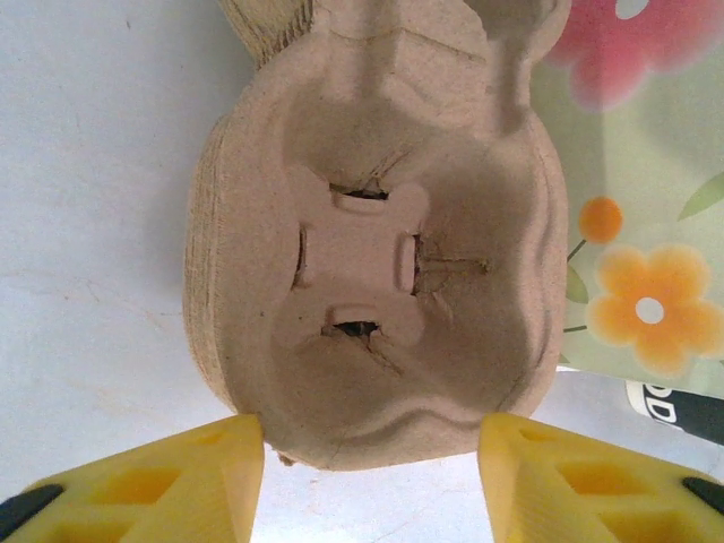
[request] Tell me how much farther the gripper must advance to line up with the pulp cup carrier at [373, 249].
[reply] About 2.8 in
